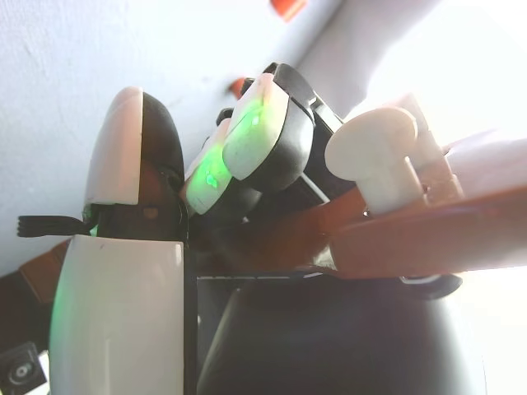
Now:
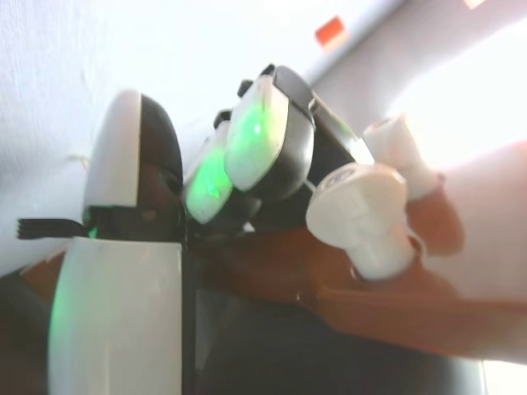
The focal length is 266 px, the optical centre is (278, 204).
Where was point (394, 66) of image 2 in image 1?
[371, 34]
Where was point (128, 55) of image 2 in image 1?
[65, 26]
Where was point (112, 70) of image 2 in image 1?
[54, 42]
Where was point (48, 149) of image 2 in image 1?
[19, 127]
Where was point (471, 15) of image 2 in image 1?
out of view
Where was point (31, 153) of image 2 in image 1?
[4, 130]
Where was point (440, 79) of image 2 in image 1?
[419, 41]
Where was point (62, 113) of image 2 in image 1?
[20, 88]
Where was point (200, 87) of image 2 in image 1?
[159, 64]
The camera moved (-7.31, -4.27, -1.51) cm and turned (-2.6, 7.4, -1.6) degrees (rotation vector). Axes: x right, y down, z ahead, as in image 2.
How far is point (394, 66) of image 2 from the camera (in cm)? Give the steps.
Same point in image 1: (371, 34)
Lens distortion: small
With the camera's turn undone = (371, 34) rotated by (2.6, -7.4, 1.6) degrees = (341, 25)
Disparity in x = 341 − 394 = -53 px
Pixels from centre = 341 − 278 = 63 px
Depth = (focal length × move right − pixels from centre × move ahead) ÷ disparity = (266 × (-7.31) − 63 × (-1.51)) ÷ (-53) = (-1944.46 − (-95.13)) ÷ (-53) = -1849.33 ÷ (-53) = 34.9 cm
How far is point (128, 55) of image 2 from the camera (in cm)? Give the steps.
Same point in image 1: (65, 26)
Lens distortion: too large to triangulate
Depth ≈ 17.5 cm
